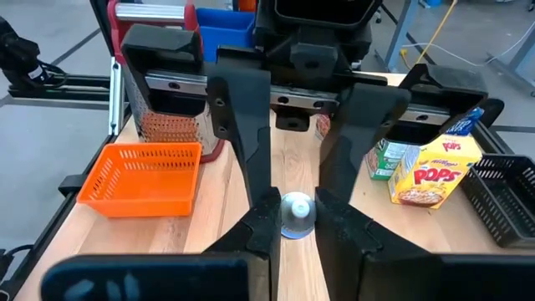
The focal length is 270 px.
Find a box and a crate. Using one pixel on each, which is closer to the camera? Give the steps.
Box: pixel (435, 163), depth: about 35.9 cm
Crate: pixel (498, 182), depth: about 46.5 cm
Depths: 35.9 < 46.5
Closer: box
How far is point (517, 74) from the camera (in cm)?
245.9
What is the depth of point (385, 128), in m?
0.139
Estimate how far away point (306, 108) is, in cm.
16.0
